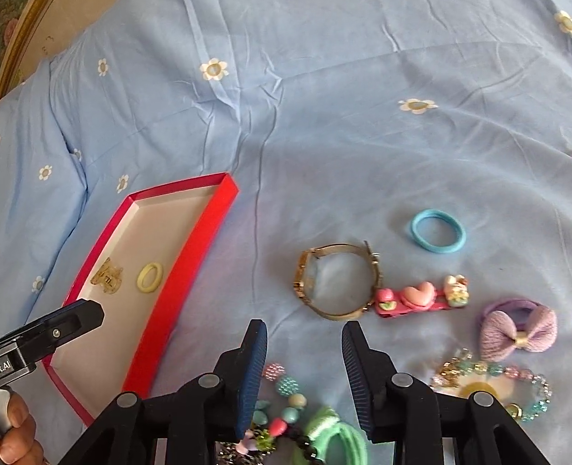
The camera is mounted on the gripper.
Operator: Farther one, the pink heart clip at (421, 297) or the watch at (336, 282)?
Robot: the watch
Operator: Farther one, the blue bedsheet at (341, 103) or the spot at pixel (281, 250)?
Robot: the blue bedsheet at (341, 103)
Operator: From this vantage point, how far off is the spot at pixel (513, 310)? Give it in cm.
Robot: 11.4 centimetres
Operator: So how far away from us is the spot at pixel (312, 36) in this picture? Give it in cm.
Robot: 35.7 centimetres
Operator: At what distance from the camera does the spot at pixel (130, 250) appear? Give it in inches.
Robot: 13.0 inches
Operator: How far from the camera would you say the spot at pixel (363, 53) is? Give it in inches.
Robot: 13.3 inches
